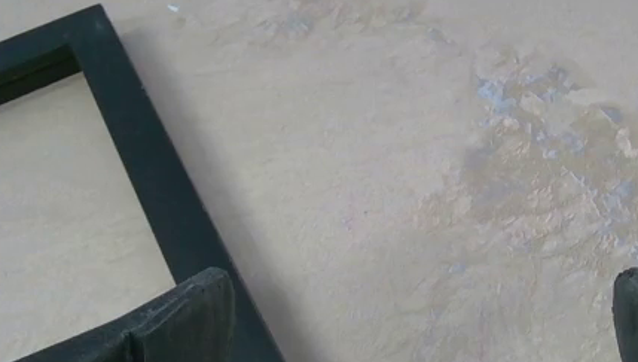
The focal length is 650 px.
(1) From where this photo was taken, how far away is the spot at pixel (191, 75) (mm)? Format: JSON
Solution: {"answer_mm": 319}
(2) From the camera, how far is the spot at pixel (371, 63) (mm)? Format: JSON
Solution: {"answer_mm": 304}
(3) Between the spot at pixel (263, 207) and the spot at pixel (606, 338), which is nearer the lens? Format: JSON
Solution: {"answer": "spot at pixel (606, 338)"}
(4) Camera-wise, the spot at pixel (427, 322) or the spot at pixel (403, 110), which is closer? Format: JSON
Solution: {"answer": "spot at pixel (427, 322)"}
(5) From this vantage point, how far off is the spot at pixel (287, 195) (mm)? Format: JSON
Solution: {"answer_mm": 268}
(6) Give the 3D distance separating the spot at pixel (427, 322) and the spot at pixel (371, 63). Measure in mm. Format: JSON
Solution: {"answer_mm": 132}
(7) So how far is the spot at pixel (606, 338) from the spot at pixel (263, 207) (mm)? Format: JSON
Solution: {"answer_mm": 140}
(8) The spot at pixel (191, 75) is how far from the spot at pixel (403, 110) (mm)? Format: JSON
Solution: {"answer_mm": 104}
